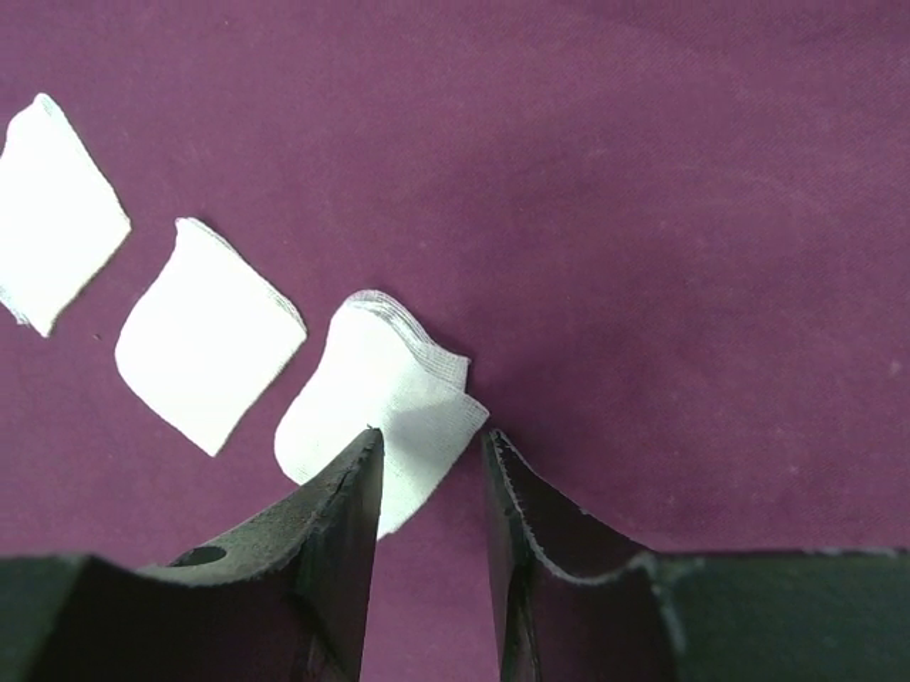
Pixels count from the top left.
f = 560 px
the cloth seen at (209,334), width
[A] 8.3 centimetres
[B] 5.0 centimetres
B
